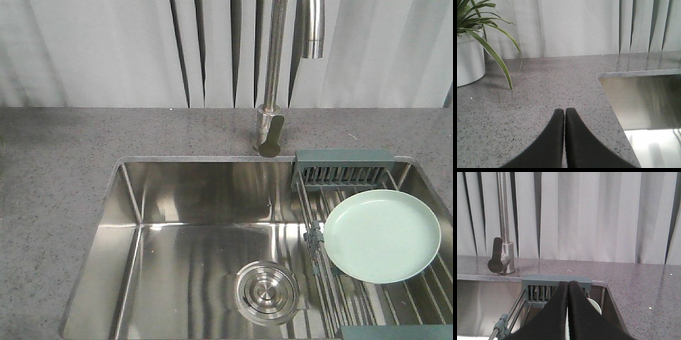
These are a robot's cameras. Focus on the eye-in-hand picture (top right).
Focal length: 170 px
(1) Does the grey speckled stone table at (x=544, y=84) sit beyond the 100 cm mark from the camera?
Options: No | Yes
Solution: No
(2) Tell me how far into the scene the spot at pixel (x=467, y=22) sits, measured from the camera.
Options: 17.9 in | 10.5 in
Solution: 17.9 in
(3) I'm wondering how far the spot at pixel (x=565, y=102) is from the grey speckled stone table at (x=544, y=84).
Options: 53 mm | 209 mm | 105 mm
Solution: 105 mm
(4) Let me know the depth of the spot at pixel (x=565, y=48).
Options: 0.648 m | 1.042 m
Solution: 0.648 m
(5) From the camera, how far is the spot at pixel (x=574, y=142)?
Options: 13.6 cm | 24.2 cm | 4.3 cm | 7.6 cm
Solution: 7.6 cm
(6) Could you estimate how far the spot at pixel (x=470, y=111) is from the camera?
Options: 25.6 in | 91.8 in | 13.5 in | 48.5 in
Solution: 13.5 in
